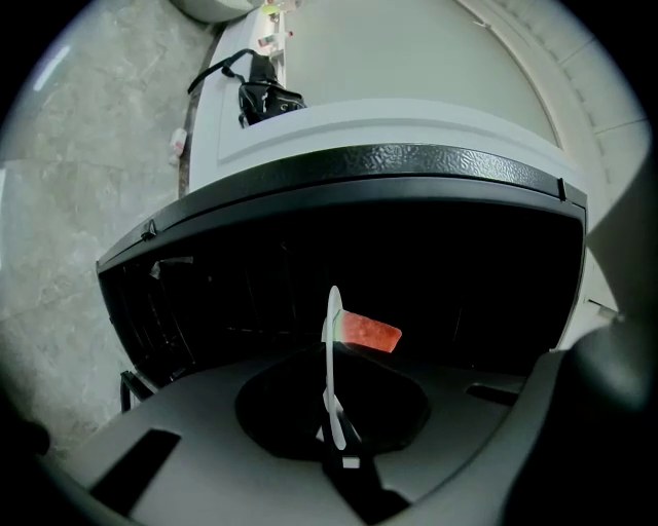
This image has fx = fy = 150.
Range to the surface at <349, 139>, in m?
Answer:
0.401 metres.
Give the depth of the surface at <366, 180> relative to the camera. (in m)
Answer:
0.074 metres.
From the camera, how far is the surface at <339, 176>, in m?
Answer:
0.075 metres.
